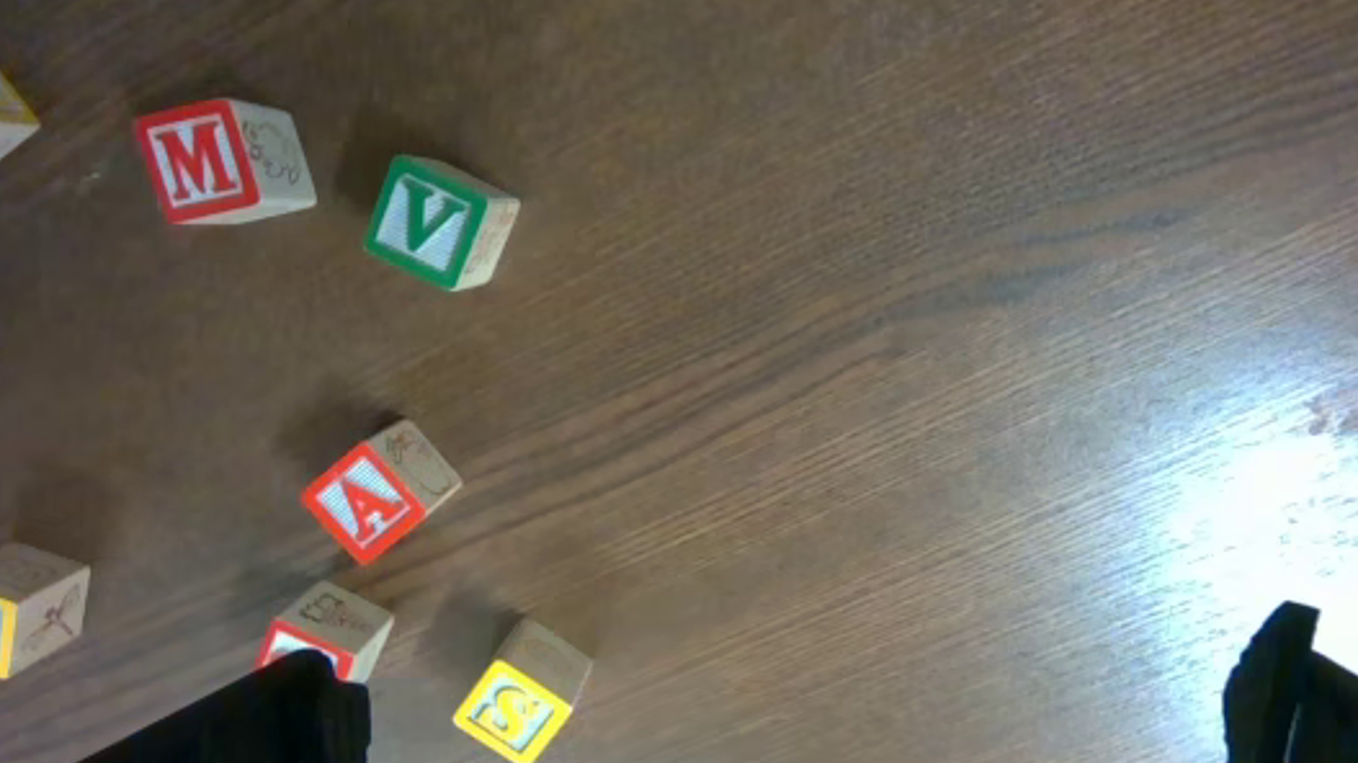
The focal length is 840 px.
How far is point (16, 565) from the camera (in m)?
0.289
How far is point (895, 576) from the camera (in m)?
0.292
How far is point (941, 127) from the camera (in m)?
0.258
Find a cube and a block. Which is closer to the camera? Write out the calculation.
Cube: at (14, 594), depth ≈ 27.6 cm
Block: at (441, 220), depth ≈ 23.9 cm
Compare the depths: 23.9 < 27.6
Closer to the camera: block
